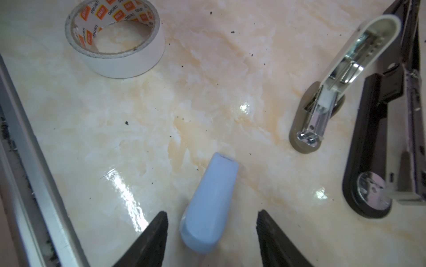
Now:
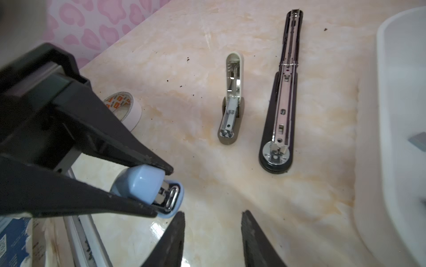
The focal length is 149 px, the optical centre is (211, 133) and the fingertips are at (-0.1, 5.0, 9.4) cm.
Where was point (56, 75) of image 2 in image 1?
out of view
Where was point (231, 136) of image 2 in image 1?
[312, 143]
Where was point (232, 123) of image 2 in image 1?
[323, 126]
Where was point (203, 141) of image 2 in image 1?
[265, 135]
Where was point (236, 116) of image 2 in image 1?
[328, 119]
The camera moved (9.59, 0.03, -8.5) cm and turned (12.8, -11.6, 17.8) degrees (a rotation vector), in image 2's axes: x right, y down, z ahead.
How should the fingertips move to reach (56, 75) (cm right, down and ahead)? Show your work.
In image 1: out of view, so can't triangulate
Estimated depth ≈ 8.5 cm
Right of the camera ≈ -8.8 cm
Down from the camera ≈ -3.1 cm
From the fingertips = (right, down, depth) - fingertips = (-8.8, -3.1, 8.5) - (-0.1, 5.0, 9.4) = (-8.7, -8.1, -0.9) cm
If I closed now, would that point be between the fingertips? no
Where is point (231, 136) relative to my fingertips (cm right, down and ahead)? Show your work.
In image 1: (312, 143)
Lens distortion: small
With the camera's turn undone = (312, 143) rotated by (-12.8, 11.6, -17.8) degrees = (369, 138)
Parallax in x = 369 - 231 = 138 px
Pixels from centre = 369 - 211 = 158 px
Depth = (focal length · move right - pixels from centre · move ahead) / parallax = (149 · 9.59 - 158 · (-8.5)) / 138 = (1428.91 - (-1343)) / 138 = 2771.91 / 138 = 20.1 cm
Right of the camera = (x - centre x) · depth / focal length = (231 - 211) · 20.1 / 149 = 2.7 cm
Down from the camera = (y - centre y) · depth / focal length = (136 - 133) · 20.1 / 149 = 0.4 cm
From the fingertips = (right, down, depth) - fingertips = (2.7, 0.4, 20.1) - (-0.1, 5.0, 9.4) = (2.8, -4.6, 10.7) cm
If I closed now, would that point be between the fingertips? no
